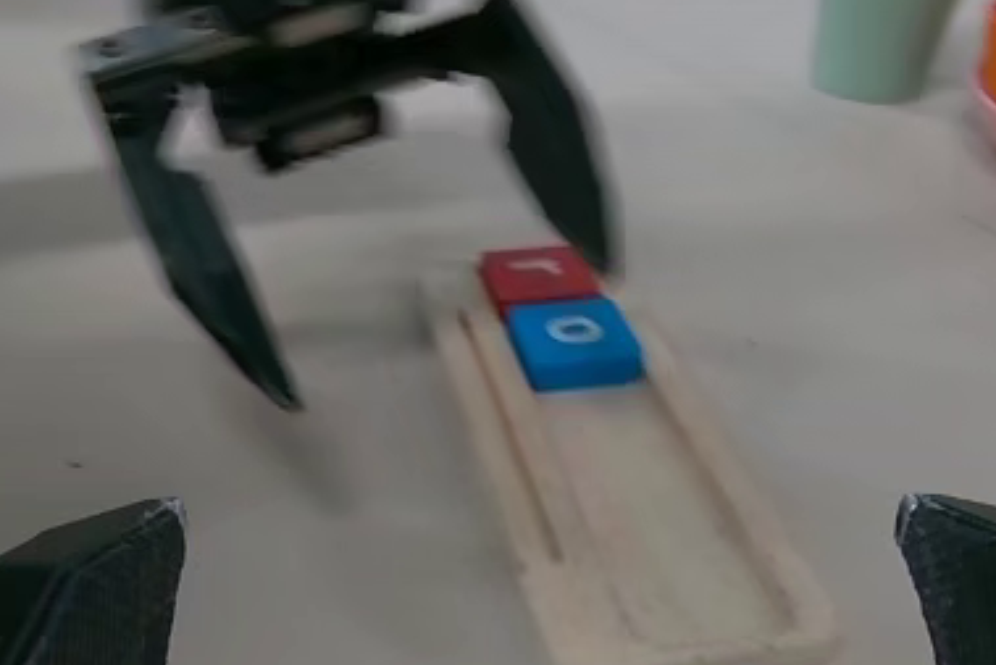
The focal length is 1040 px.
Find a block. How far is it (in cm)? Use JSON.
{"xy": [576, 345], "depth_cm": 27.3}
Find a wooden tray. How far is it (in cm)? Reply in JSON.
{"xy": [663, 582], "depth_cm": 21.1}
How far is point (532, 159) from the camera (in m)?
0.239
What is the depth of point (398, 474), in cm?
24.1
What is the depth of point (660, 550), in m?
0.218
